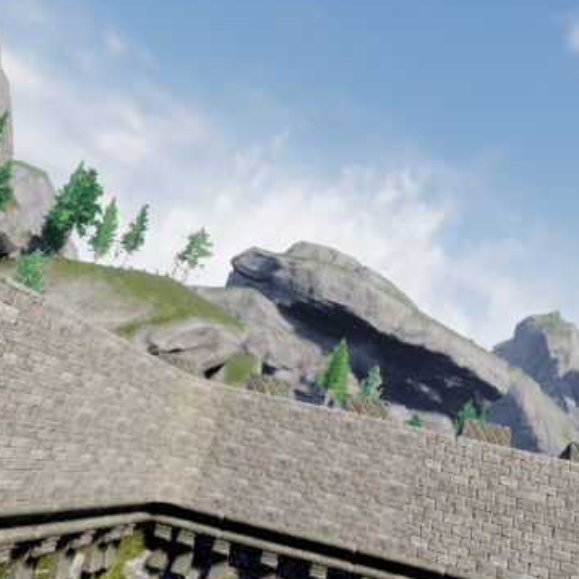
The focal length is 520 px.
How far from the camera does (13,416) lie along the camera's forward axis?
654 centimetres

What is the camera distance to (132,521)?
395 inches

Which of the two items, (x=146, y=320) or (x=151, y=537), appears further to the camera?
(x=146, y=320)

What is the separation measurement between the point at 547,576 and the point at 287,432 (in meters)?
5.69

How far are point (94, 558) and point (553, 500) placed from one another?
8.62m

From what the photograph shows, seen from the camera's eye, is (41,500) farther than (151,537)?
No

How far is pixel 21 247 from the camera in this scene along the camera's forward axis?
246 ft

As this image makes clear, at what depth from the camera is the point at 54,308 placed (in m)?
6.90

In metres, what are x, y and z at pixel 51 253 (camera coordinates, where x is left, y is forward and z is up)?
(31.21, 74.64, 4.30)

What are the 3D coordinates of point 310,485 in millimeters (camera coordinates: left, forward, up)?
(-482, 10307, -4014)

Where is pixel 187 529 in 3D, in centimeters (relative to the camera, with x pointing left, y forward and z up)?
(199, 1054, -489)

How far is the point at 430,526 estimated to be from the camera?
961 centimetres

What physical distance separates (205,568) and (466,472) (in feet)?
18.6

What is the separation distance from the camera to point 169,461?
10.6m

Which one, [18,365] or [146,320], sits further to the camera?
[146,320]

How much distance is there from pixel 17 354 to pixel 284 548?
21.2ft

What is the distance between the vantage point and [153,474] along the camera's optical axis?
10.3m

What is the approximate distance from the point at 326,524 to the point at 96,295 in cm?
4515

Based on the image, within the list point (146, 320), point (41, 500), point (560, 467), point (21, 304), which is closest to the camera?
point (21, 304)

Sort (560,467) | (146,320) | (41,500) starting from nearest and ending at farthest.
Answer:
1. (41,500)
2. (560,467)
3. (146,320)

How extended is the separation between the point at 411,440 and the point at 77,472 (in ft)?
19.9

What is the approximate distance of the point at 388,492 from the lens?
9.98 m

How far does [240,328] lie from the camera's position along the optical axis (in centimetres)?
6250
